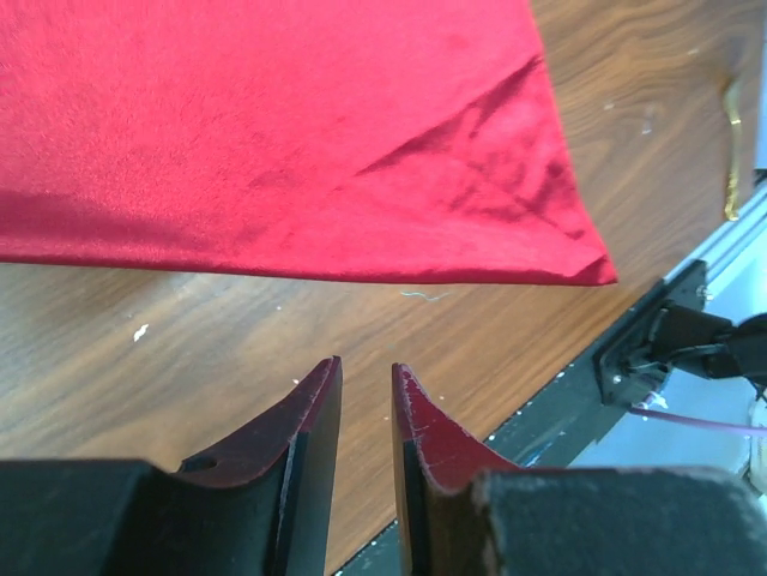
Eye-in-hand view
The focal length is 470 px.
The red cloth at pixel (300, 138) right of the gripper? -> no
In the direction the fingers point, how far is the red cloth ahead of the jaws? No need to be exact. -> approximately 13 cm
